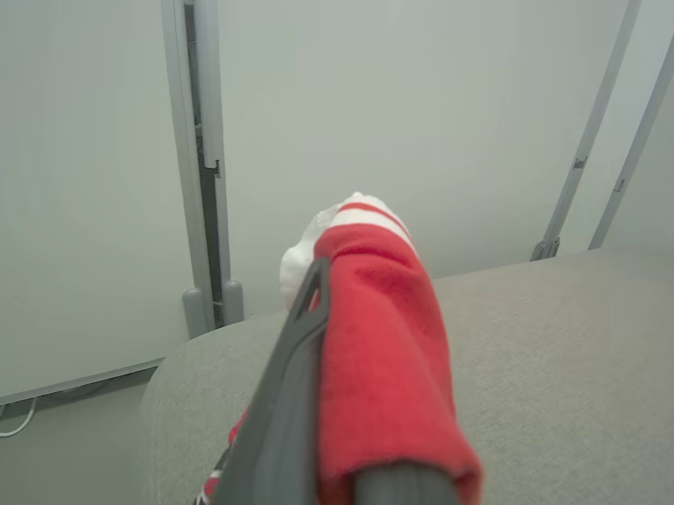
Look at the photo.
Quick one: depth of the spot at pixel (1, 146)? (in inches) 18.5 in.
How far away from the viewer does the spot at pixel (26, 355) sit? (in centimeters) 61.6 cm.
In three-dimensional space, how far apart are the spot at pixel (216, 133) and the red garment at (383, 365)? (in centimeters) 61.4 cm.
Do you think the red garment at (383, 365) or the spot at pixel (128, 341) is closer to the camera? The red garment at (383, 365).
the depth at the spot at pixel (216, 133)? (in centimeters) 59.1 cm.
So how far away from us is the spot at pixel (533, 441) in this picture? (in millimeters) 304 mm.
